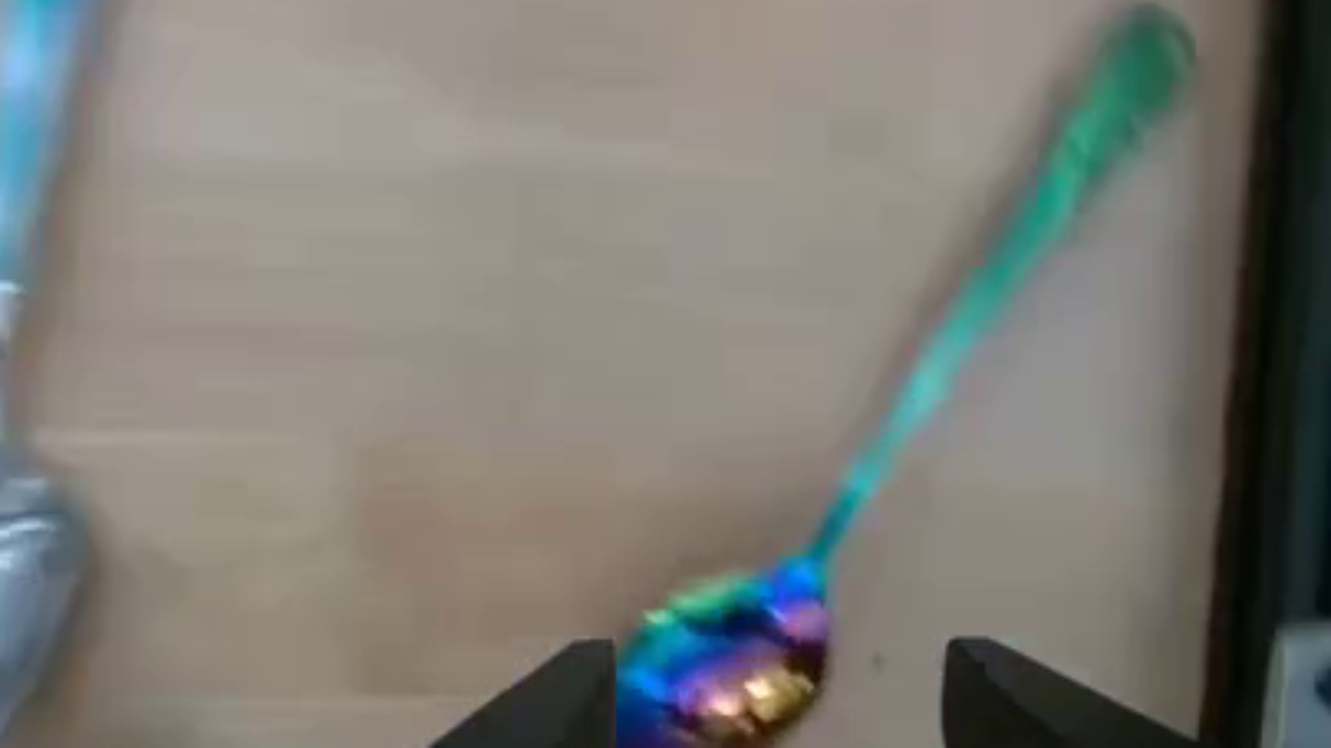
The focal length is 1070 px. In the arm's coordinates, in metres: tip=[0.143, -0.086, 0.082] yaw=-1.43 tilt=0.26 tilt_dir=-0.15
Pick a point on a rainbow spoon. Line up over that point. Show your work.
Rainbow spoon: pixel (749, 663)
Spot straight below the gripper: (695, 542)
Offset right in the image ≈ 0.010 m
Offset up in the image ≈ -0.023 m
Image right, in the arm's axes = (cos(yaw), sin(yaw)) = (cos(-1.43), sin(-1.43)) = (0.140, -0.990)
Image up, in the arm's axes = (-sin(yaw), cos(yaw)) = (0.990, 0.140)
Move = offset right * image right + offset up * image up = 0.010 * (0.140, -0.990) + (-0.023) * (0.990, 0.140) = (-0.021, -0.013) m
Target = tip + move = (0.143, -0.086) + (-0.021, -0.013) = (0.122, -0.099) m
Length of the move = sqrt((-0.021)^2 + (-0.013)^2) = 0.025 m
Already lined up (within 0.02 m)? 0.025 >= 0.02, so no
